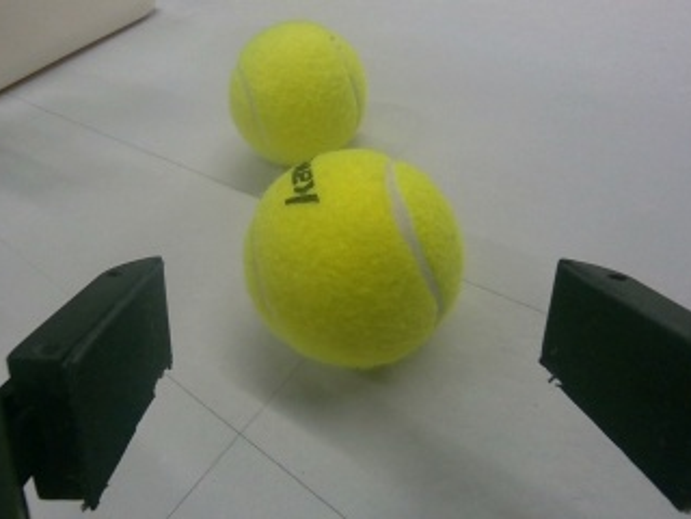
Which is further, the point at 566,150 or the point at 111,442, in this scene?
the point at 566,150

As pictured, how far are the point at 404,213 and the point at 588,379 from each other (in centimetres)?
5.6

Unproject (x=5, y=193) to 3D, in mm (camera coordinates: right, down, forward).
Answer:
(-200, -39, 261)

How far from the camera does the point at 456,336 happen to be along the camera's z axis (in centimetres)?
16.5

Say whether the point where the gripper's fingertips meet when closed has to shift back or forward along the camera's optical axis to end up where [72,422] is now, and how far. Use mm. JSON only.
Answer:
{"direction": "back", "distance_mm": 53}

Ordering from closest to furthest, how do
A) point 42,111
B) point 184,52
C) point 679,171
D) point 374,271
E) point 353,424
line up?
point 374,271 < point 353,424 < point 679,171 < point 42,111 < point 184,52

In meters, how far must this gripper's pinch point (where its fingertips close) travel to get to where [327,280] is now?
0.008

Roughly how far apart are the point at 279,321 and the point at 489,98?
0.20 meters

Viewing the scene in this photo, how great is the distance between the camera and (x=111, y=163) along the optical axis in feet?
0.89

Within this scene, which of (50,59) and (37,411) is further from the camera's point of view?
(50,59)

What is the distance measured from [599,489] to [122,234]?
213 millimetres

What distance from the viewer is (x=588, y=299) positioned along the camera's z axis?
0.09m

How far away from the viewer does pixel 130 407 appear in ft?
0.24

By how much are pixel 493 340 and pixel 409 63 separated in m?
0.21

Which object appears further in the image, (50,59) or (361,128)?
(50,59)

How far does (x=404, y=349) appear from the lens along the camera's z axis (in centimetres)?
13.2

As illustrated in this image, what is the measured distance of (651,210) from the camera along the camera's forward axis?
7.70 inches

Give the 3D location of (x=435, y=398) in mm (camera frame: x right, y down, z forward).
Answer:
(28, 44, 150)

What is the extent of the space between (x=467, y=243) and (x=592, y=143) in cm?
9.0

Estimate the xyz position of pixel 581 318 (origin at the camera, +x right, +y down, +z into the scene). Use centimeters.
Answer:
(4.4, 1.1, 9.1)

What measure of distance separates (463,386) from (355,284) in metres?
0.06

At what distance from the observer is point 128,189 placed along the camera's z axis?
250mm

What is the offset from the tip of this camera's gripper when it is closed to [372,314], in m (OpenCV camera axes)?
(0.006, 0.008, 0.008)

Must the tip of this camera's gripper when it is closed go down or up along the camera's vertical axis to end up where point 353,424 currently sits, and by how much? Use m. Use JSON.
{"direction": "down", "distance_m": 0.045}

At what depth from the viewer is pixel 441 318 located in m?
0.14

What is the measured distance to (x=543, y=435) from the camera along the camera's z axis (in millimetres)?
139

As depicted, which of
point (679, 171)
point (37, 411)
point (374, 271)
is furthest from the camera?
point (679, 171)
